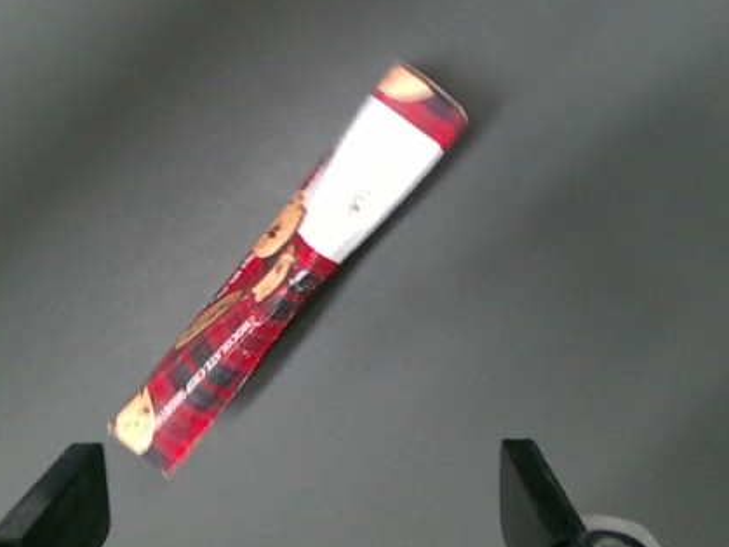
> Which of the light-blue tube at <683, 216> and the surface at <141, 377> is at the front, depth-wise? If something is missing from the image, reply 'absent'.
absent
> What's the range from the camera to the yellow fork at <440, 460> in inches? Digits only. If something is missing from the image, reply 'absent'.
absent
